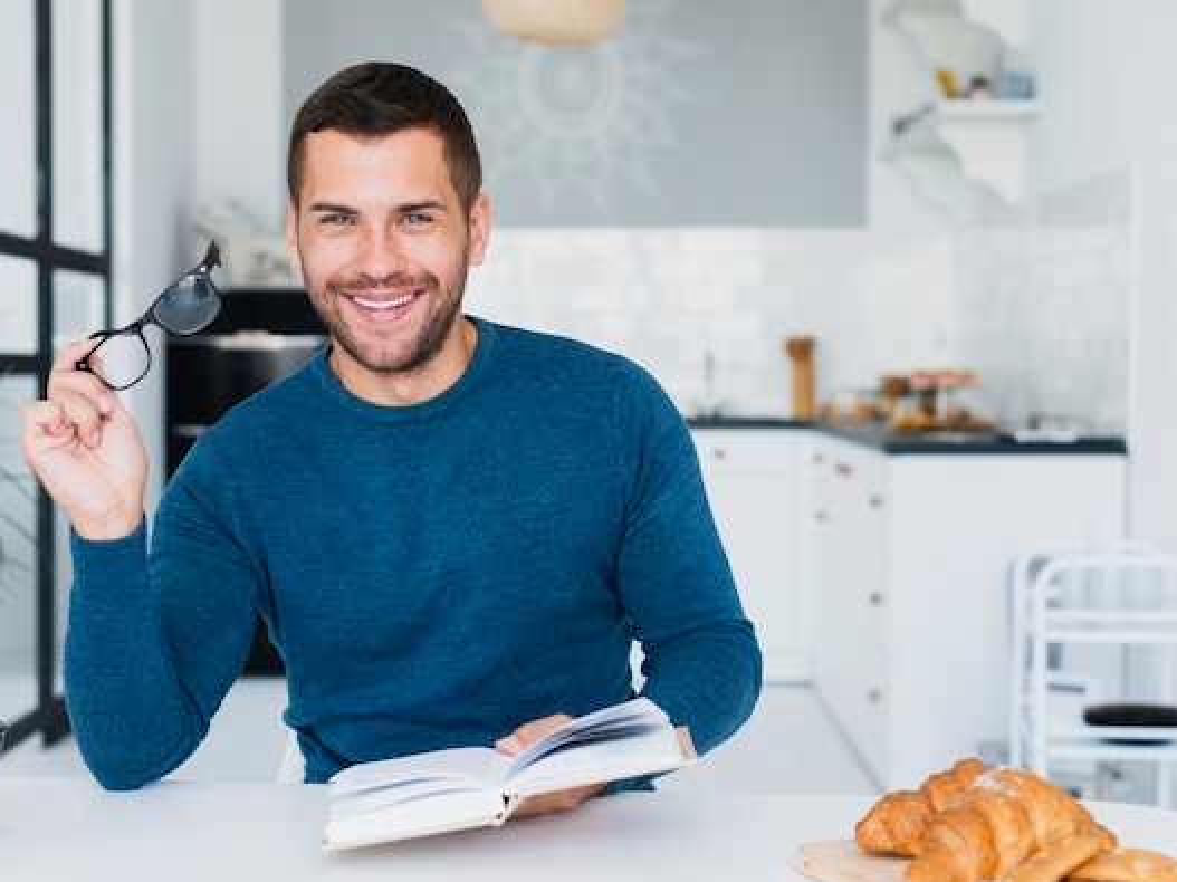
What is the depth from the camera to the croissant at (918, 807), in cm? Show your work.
Edge pixels: (969, 757), (885, 855)
True size across the view ~ 9.5 cm
Apparent size = sqrt((969 - 885)**2 + (855 - 757)**2) = 129 px
Focal length ~ 1820 px
Distance = focal length * true size / apparent size = 1820 * 9.5 / 129 = 134.0 cm
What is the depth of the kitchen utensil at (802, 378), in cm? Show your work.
Edge pixels: (800, 335), (800, 422)
True size across the view ~ 32.0 cm
Apparent size = 422 - 335 = 87 px
Distance = focal length * true size / apparent size = 1820 * 32.0 / 87 = 669.4 cm
